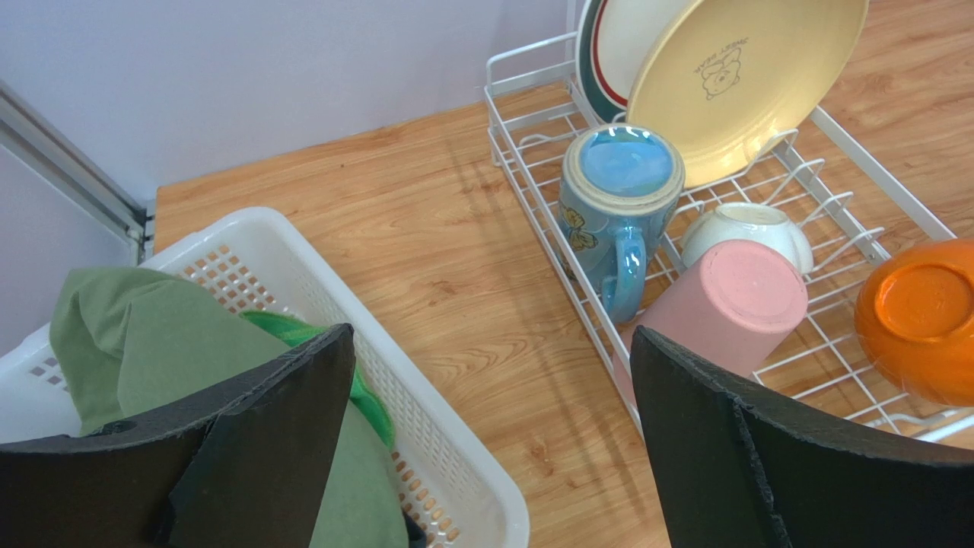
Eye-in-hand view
Input: Figure out the distance from the fingertips to the white basket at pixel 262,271. I need it in meters. Leave out the unit.
Output: 0.355
Input: The blue patterned mug is how far from the camera in meters? Leave out the unit.
Output: 0.328
Input: Check whether the small white cup at pixel 759,223 sits less than 0.5 m away from the jaw tips.
Output: Yes
Input: how far ahead of the gripper tips is the pink cup at pixel 732,307 along its axis
I need it in meters. Leave out the unit.
Output: 0.076
Input: How long is a straight line from the fingertips to the orange bowl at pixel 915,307 in meters? Leave out the unit.
Output: 0.329
Input: can u tell if the blue patterned mug is left or right of gripper
Output: right
Input: Before grasping the pink cup at pixel 732,307, does the gripper need to go left?
Output: No
